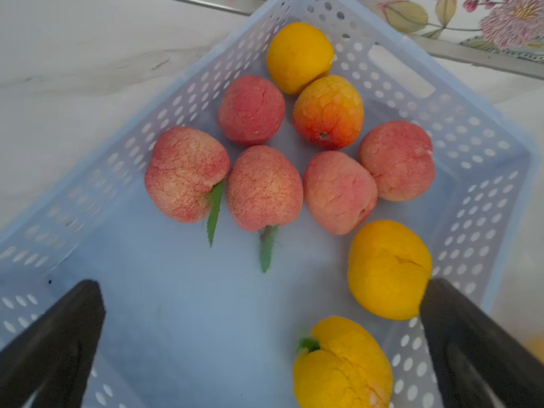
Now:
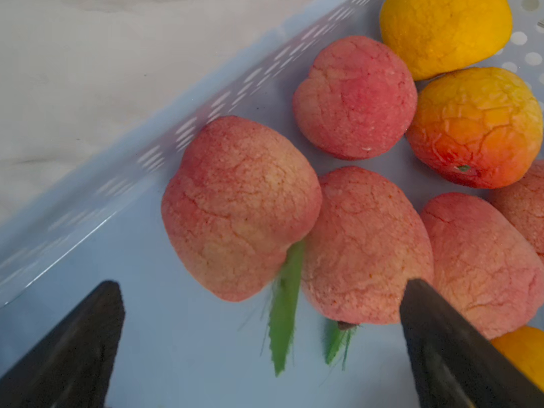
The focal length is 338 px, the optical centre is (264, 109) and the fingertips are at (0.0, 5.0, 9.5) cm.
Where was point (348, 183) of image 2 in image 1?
[246, 151]
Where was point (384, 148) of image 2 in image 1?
[268, 131]
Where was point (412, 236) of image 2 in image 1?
[277, 167]
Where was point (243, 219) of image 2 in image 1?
[180, 167]
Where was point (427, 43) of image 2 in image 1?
[286, 71]
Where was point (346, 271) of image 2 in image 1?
[243, 190]
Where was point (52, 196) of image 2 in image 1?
[75, 172]
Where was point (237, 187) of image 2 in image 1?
[175, 153]
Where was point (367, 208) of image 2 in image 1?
[254, 159]
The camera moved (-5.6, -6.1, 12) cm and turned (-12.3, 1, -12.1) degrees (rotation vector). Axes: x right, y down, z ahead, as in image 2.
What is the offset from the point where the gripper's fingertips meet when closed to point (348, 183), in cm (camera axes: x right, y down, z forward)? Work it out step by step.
Match in image 1: (246, 151)
Lens distortion: small
With the camera's turn undone = (246, 151) rotated by (12.3, -1, 12.1) degrees = (239, 73)
Parallax in y = 73 − 183 = -110 px
Pixels from centre = 73 − 109 = -36 px
Depth = (focal length × move down − pixels from centre × move ahead) ÷ parallax = (338 × (-6.1) − (-36) × 12) ÷ (-110) = (-2061.8 − (-432)) ÷ (-110) = -1629.8 ÷ (-110) = 14.8 cm
Right of the camera = (x − centre x) × depth ÷ focal length = (348 − 264) × 14.8 ÷ 338 = 3.7 cm
Down from the camera = (y − centre y) × depth ÷ focal length = (183 − 109) × 14.8 ÷ 338 = 3.2 cm
From the fingertips = (right, down, depth) − fingertips = (3.7, 3.2, 14.8) − (0.0, 5.0, 9.5) = (3.7, -1.8, 5.3) cm
If I closed now, would that point be between the fingertips? no
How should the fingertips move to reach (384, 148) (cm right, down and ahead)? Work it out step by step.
Match in image 1: (268, 131)
Lens distortion: small
With the camera's turn undone = (268, 131) rotated by (12.3, -1, 12.1) degrees = (265, 58)
Parallax in x = 265 − 384 = -119 px
Pixels from centre = 265 − 264 = 1 px
Depth = (focal length × move right − pixels from centre × move ahead) ÷ parallax = (338 × (-5.6) − 1 × 12) ÷ (-119) = (-1892.8 − 12) ÷ (-119) = -1904.8 ÷ (-119) = 16.0 cm
Right of the camera = (x − centre x) × depth ÷ focal length = (384 − 264) × 16.0 ÷ 338 = 5.7 cm
Down from the camera = (y − centre y) × depth ÷ focal length = (148 − 109) × 16.0 ÷ 338 = 1.8 cm
From the fingertips = (right, down, depth) − fingertips = (5.7, 1.8, 16.0) − (0.0, 5.0, 9.5) = (5.7, -3.2, 6.5) cm
If I closed now, would that point be between the fingertips? no
